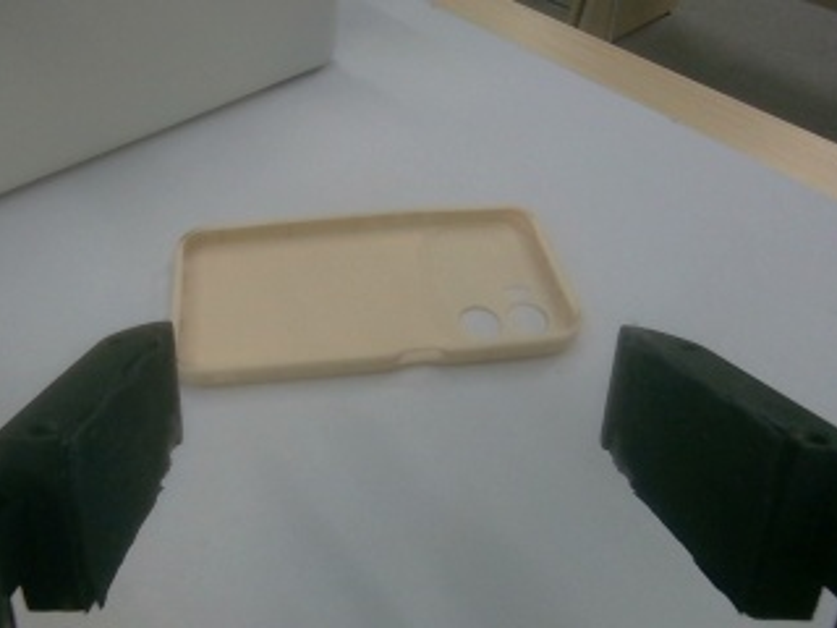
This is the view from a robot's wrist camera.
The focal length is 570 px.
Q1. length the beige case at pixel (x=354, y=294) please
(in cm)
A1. Estimated 17.0 cm.

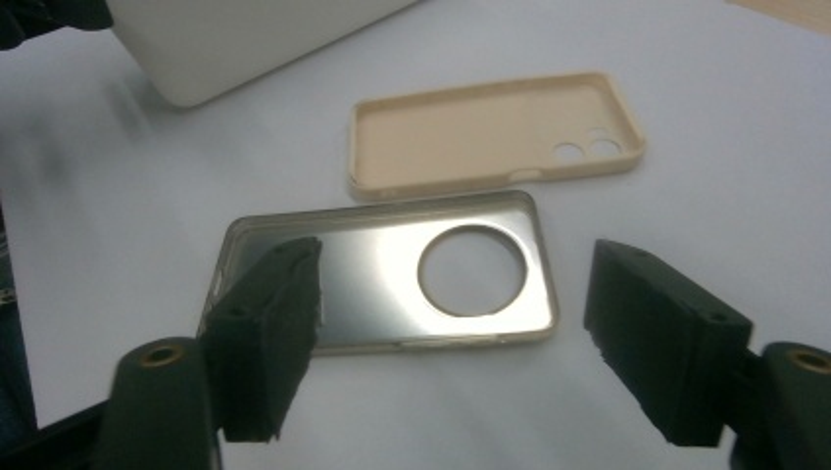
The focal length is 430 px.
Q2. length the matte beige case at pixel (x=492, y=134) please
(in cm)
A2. Estimated 17.0 cm.

